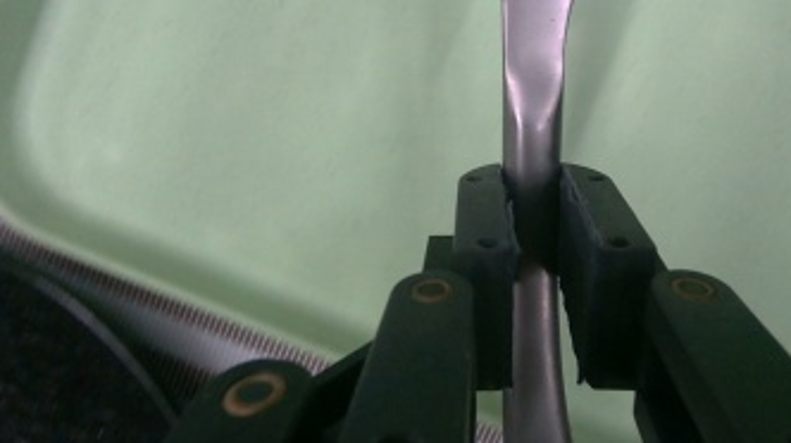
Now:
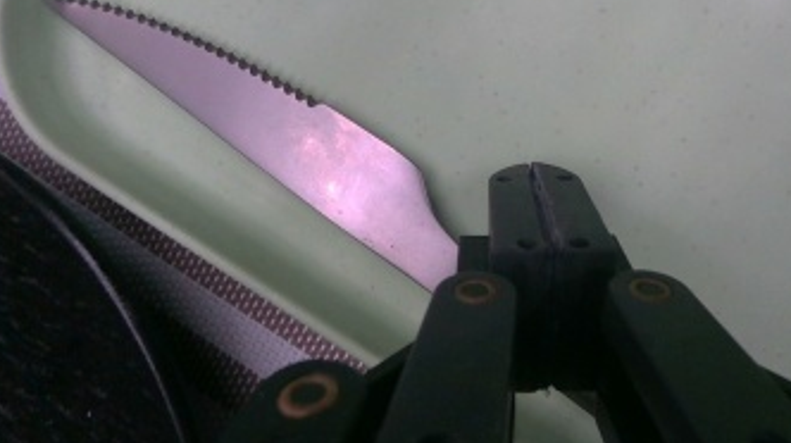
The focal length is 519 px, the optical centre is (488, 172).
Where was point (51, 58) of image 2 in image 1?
[12, 156]
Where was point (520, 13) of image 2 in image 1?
[392, 76]
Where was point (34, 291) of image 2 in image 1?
[38, 345]
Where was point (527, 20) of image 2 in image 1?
[399, 81]
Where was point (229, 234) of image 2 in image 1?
[191, 275]
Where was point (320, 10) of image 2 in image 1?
[236, 90]
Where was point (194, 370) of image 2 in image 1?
[179, 384]
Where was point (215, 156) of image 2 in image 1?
[168, 215]
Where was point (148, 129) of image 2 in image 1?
[108, 202]
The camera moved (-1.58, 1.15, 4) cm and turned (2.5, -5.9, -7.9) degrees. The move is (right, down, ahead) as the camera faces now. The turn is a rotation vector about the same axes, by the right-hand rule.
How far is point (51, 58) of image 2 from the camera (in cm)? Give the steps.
Same point in image 1: (12, 156)
Lens distortion: small
Without the rotation = (12, 156) rotated by (-2.5, 5.9, 7.9) degrees = (108, 123)
Parallax in y = 123 - 58 = 65 px
Pixels from centre = 123 - 172 = -49 px
Depth = (focal length * move down - pixels from centre * move ahead) / parallax = (519 * 1.15 - (-49) * 4) / 65 = (596.85 - (-196)) / 65 = 792.85 / 65 = 12.2 cm
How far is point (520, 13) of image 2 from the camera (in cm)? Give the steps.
Same point in image 1: (392, 76)
Lens distortion: small
Without the rotation = (392, 76) rotated by (-2.5, 5.9, 7.9) degrees = (459, 92)
Parallax in y = 92 - 13 = 79 px
Pixels from centre = 92 - 172 = -80 px
Depth = (focal length * move down - pixels from centre * move ahead) / parallax = (519 * 1.15 - (-80) * 4) / 79 = (596.85 - (-320)) / 79 = 916.85 / 79 = 11.6 cm
